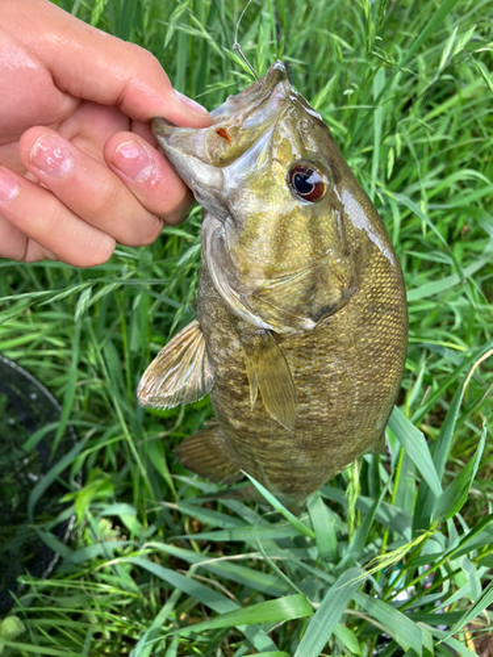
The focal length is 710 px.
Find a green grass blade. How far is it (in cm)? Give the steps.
Location: (258, 614)
Edges: (178, 630), (310, 605)
Apparent span = sqrt((310 - 178)**2 + (630 - 605)**2) = 134 px
True span ~ 8.0 cm
Distance = focal length * true span / apparent span = 710 * 8.0 / 134 = 42.4 cm
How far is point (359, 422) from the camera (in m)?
0.42
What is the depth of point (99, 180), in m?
0.41
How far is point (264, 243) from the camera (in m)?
0.37
